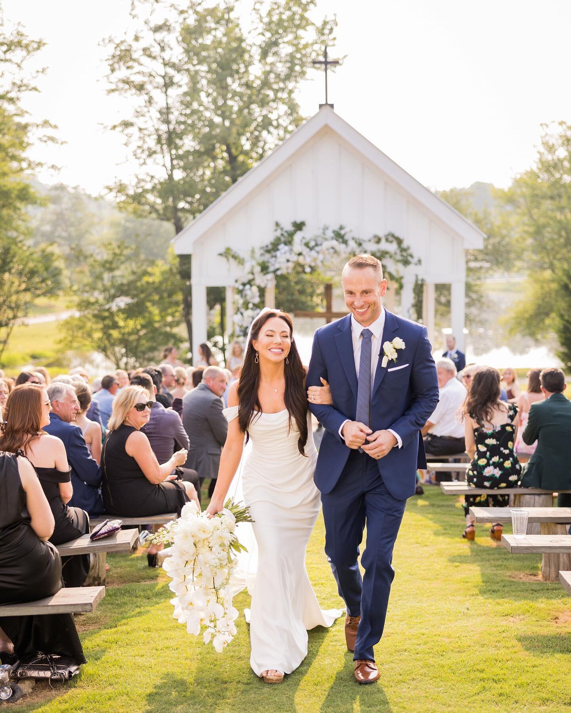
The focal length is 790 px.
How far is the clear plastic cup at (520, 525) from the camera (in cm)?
594.1
